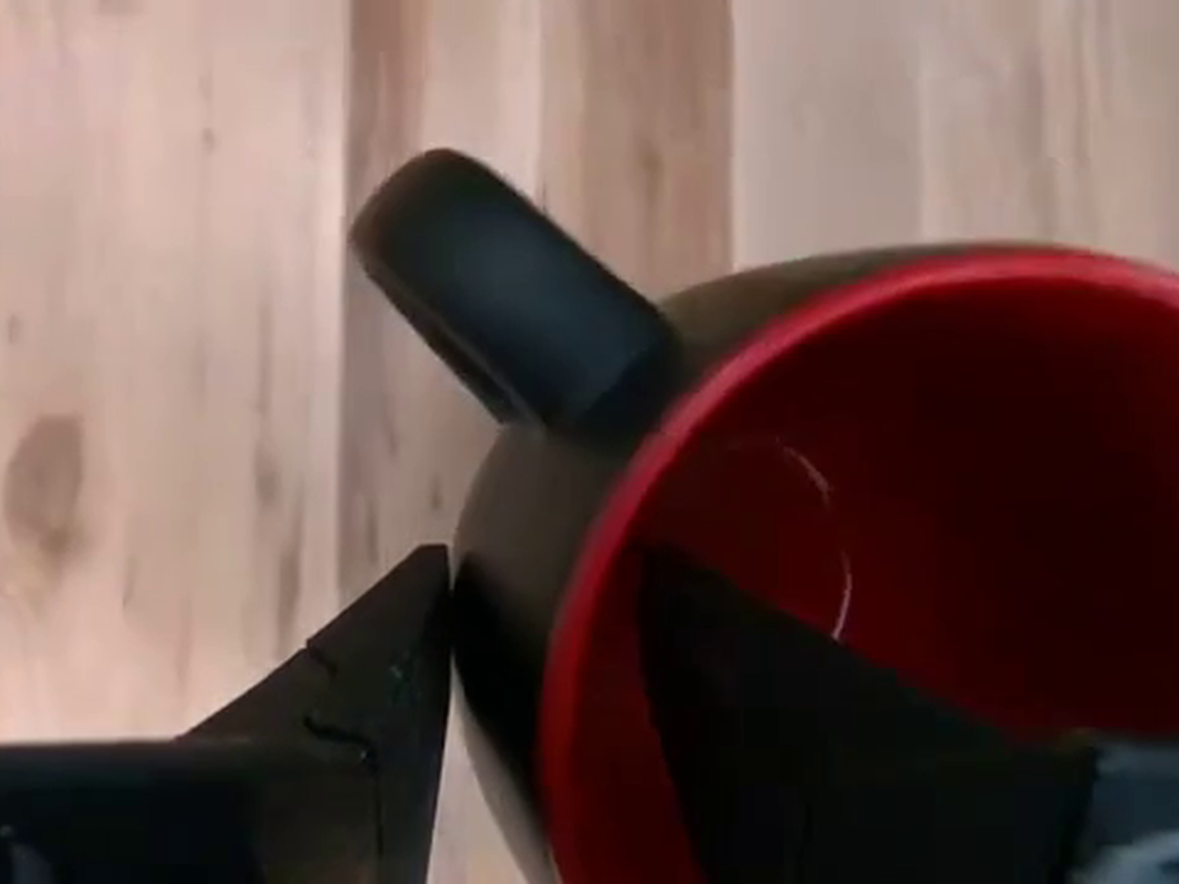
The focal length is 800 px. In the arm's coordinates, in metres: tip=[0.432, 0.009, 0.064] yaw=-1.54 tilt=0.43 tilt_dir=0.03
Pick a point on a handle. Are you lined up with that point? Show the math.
Handle: pixel (548, 335)
Going straight down, the gripper lands at: (550, 581)
Error right in the image ≈ -0.002 m
Error up in the image ≈ 0.029 m
Image right, in the arm's axes = (cos(yaw), sin(yaw)) = (cos(-1.54), sin(-1.54)) = (0.031, -1.000)
Image up, in the arm's axes = (-sin(yaw), cos(yaw)) = (1.000, 0.031)
Move = error right * image right + error up * image up = -0.002 * (0.031, -1.000) + 0.029 * (1.000, 0.031) = (0.029, 0.003) m
Target = tip + move = (0.432, 0.009) + (0.029, 0.003) = (0.461, 0.012) m
Distance to move = sqrt(0.029^2 + 0.003^2) = 0.029 m
Lined up (within 0.02 m)? 0.029 >= 0.02, so no
